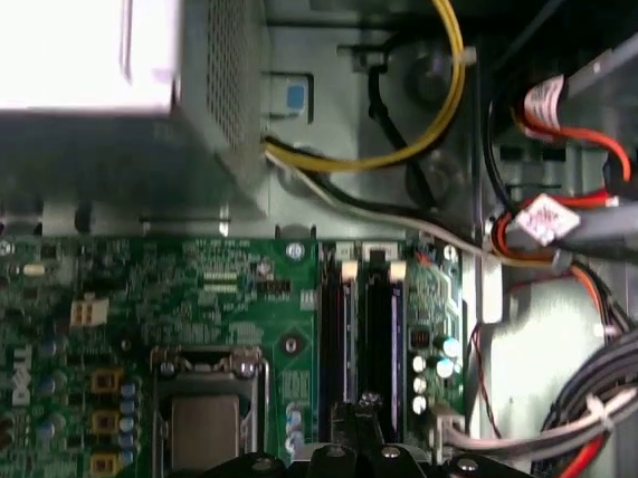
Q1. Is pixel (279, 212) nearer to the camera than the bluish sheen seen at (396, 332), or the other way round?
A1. The bluish sheen seen at (396, 332) is nearer the lens.

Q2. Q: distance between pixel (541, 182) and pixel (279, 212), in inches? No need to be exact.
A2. Approximately 5 in.

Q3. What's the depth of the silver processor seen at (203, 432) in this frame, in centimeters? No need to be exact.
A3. Estimated at 19 cm.

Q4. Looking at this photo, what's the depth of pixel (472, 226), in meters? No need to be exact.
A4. Somewhere near 0.22 m.

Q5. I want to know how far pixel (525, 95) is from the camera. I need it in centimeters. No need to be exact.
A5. Pixel (525, 95) sits about 17 cm away.

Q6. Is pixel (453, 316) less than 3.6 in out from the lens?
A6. no

